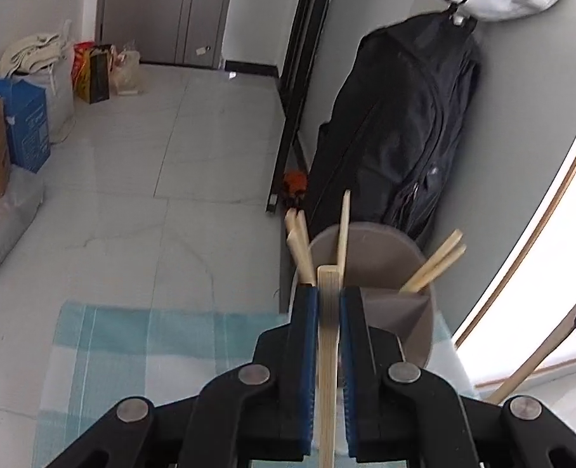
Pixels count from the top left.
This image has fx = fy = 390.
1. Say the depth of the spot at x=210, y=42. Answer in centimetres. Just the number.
224.5
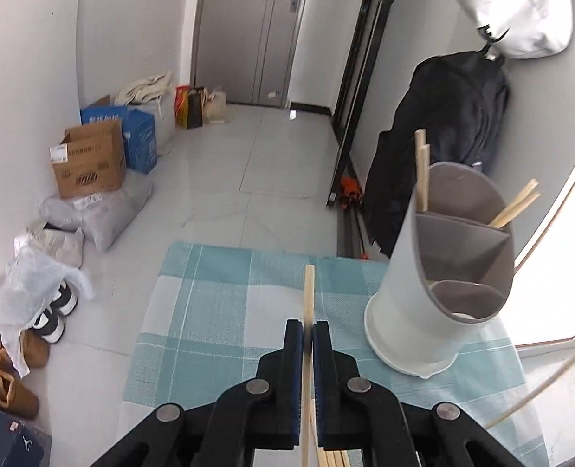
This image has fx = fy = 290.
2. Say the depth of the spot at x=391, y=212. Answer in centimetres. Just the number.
55.1
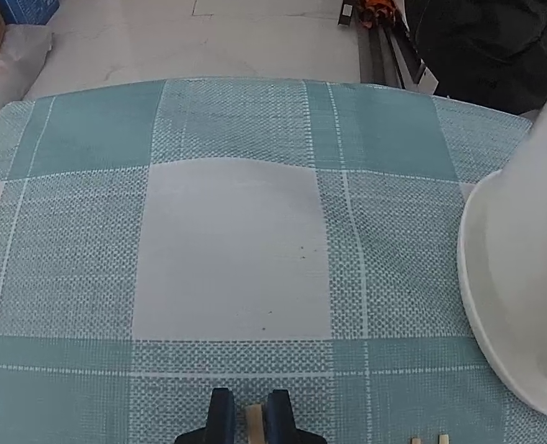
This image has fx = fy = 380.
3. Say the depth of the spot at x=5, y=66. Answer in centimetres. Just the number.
67.7
